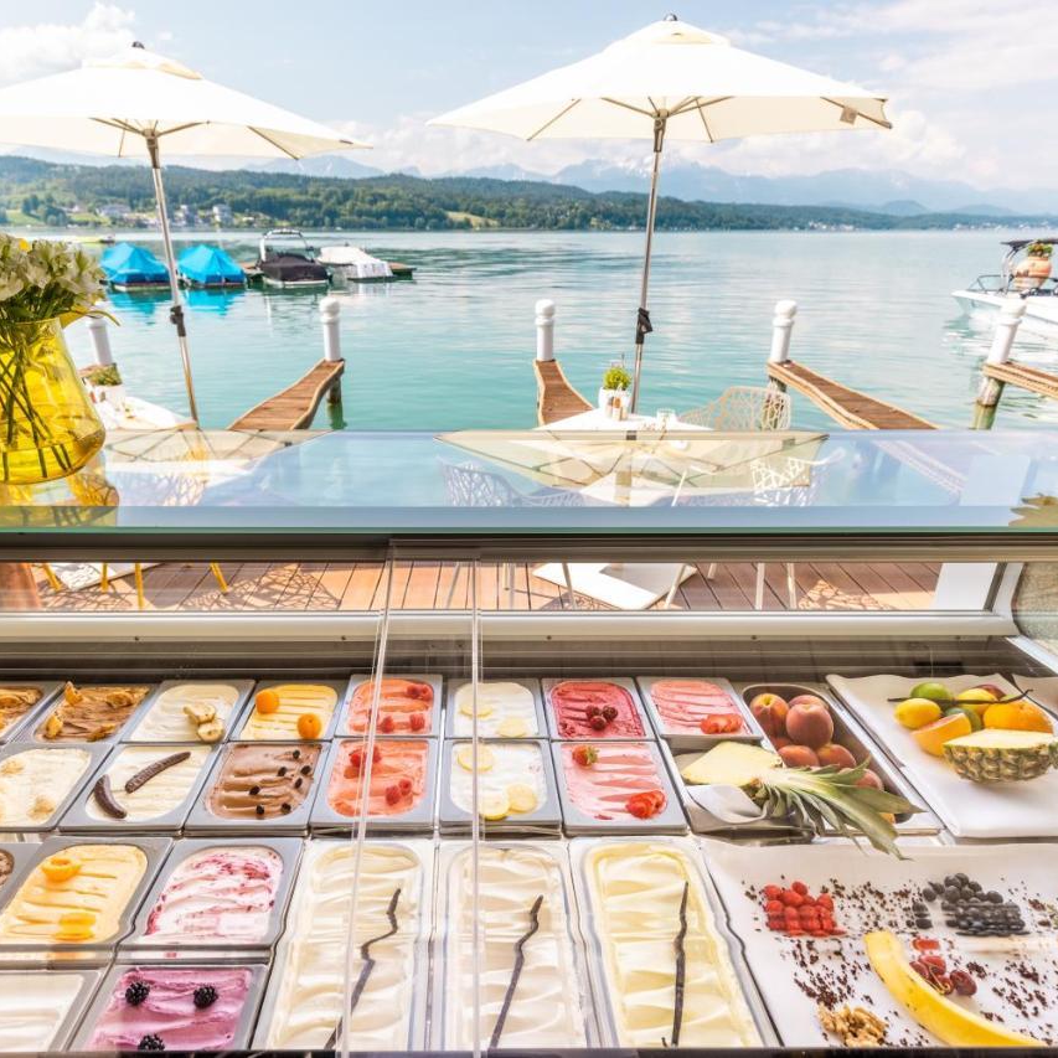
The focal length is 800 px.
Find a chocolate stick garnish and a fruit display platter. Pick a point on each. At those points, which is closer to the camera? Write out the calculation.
Chocolate stick garnish: pixel (368, 963), depth ≈ 93.7 cm
Fruit display platter: pixel (995, 799), depth ≈ 122.4 cm
Depths: 93.7 < 122.4
Closer: chocolate stick garnish
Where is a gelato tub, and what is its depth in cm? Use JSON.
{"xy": [365, 956], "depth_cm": 94.7}
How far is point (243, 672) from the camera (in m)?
1.522
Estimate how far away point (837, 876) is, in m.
1.138
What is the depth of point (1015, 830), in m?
1.170
